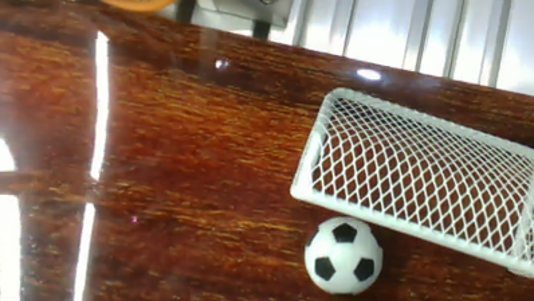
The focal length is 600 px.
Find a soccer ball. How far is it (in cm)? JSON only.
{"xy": [344, 253], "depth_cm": 26.1}
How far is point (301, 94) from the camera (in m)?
0.305
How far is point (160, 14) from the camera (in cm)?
30.6
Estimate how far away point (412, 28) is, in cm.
31.4
